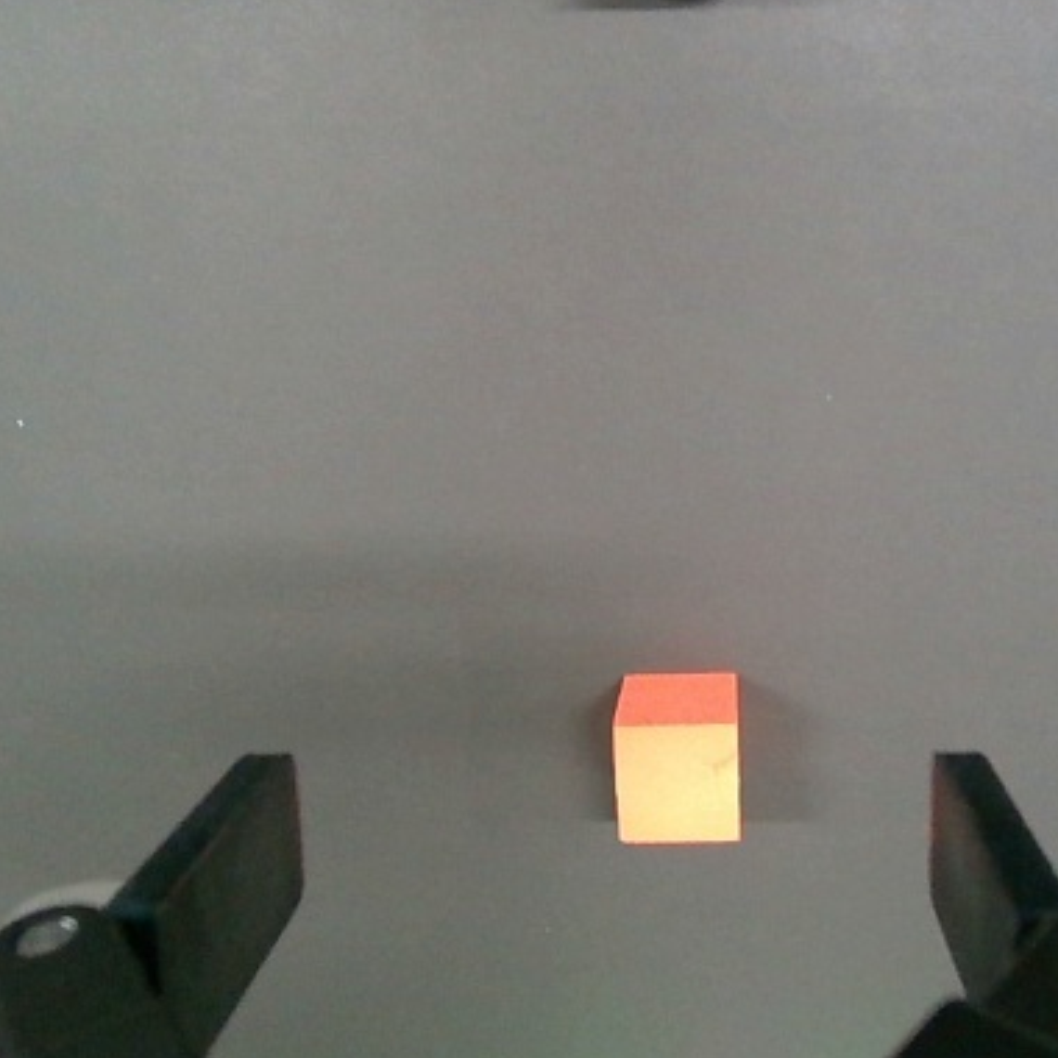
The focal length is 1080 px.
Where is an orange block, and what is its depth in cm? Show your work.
Position in the image: (672, 719)
Edges: (676, 675), (676, 842)
Size in the image = 842 − 675 = 167 px
True size ≈ 8.2 cm
Distance = focal length × true size / size in the image = 1080 × 8.2 / 167 = 53.0 cm
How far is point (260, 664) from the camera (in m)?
0.590
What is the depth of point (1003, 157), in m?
0.522
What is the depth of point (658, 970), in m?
0.610
